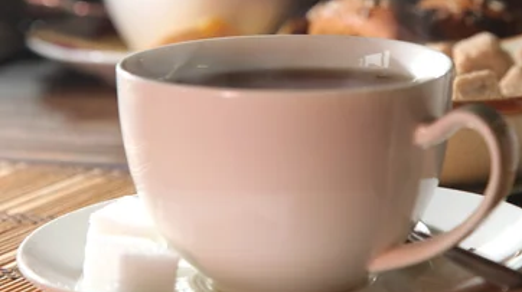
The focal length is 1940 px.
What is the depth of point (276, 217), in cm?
54.6
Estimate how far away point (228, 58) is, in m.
0.610
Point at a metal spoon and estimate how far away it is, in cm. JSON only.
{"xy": [482, 265], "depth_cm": 55.3}
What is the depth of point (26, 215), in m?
0.698
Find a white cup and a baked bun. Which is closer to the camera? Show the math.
White cup: at (299, 160), depth ≈ 54.1 cm
Baked bun: at (359, 16), depth ≈ 91.9 cm
Depths: 54.1 < 91.9
Answer: white cup
